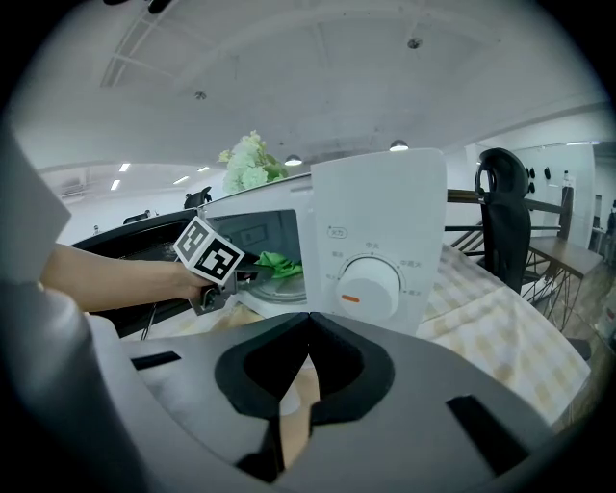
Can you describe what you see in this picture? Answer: A white microwave stands open on a cloth-covered table with flowers on top, while an arm on the left reaches a marker-tagged gripper towards a green item in the microwave, in a bright room with a black chair.
How big is the depth gap between point 290,110 and the control dial at 371,283 (cm)? No need to be exact. Answer in a sentence. Answer: Seen from the camera, point 290,110 lies further off than the control dial at 371,283 by about 261 cm.
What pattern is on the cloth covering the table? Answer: A pale checkered pattern
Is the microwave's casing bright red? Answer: No, it's white.
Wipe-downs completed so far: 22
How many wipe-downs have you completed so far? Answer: I have completed 22 wipe-downs so far.
What's nearer the camera in this picture, point 221,142 or point 433,220? Answer in a sentence. Answer: Out of point 221,142 and point 433,220, closest to the camera is point 433,220.
